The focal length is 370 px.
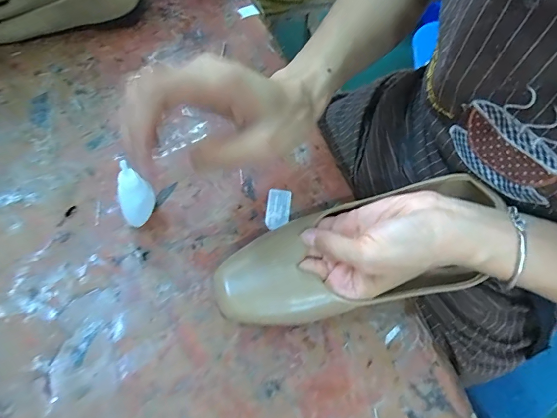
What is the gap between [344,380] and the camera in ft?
0.904

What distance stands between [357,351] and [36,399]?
0.232m

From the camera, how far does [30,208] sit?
32.6 cm

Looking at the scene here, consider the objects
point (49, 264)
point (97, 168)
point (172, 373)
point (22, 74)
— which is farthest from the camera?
point (22, 74)

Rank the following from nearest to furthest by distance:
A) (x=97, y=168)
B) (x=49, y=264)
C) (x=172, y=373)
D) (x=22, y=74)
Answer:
1. (x=172, y=373)
2. (x=49, y=264)
3. (x=97, y=168)
4. (x=22, y=74)

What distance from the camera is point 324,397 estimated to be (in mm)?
270

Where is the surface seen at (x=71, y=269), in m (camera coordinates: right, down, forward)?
(-0.168, 0.049, 0.304)

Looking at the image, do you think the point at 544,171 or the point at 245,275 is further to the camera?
the point at 245,275

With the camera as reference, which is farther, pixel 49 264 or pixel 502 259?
pixel 49 264

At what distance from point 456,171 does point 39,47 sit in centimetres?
44.9

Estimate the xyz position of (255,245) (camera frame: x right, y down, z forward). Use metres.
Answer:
(-0.018, 0.029, 0.297)

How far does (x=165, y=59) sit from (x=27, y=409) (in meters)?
0.347

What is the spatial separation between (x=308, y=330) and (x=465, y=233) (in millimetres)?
136

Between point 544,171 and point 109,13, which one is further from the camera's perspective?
point 109,13

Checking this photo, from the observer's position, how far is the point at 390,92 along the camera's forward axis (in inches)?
17.35

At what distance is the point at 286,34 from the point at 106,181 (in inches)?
37.77

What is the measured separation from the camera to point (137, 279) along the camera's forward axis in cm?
30.3

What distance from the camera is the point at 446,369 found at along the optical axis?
28.5 centimetres

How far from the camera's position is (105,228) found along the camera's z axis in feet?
1.057

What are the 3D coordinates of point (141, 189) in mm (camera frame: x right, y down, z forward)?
(-104, -14, 285)

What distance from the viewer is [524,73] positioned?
0.619ft

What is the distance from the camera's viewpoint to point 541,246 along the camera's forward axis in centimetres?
23.8

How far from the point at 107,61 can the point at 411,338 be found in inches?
16.15
